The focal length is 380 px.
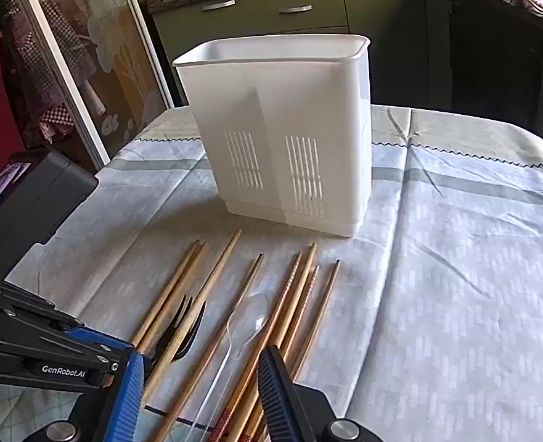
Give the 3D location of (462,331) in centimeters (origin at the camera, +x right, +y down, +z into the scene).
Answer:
(14.3, 7.3, 24.4)

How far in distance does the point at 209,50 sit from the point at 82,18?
0.978m

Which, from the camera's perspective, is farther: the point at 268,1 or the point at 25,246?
the point at 268,1

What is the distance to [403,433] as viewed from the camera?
0.197 metres

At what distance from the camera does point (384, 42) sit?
5.398 ft

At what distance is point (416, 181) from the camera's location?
0.371 metres

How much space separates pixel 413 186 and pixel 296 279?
0.539 feet

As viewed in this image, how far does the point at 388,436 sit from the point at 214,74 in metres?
0.269

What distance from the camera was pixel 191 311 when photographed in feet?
0.951

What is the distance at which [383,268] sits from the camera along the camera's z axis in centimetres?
29.7

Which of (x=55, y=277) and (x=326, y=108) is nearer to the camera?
(x=326, y=108)

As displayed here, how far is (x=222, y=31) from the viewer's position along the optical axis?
1605 millimetres

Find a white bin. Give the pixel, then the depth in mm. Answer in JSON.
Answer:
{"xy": [284, 133], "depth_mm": 279}

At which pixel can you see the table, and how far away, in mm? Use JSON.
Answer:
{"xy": [475, 293], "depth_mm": 266}

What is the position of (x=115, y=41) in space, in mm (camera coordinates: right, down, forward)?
(-532, -679, 1206)

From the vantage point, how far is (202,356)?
10.01 inches

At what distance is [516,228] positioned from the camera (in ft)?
1.010

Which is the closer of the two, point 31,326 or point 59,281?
point 31,326

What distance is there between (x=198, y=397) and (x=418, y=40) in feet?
6.201
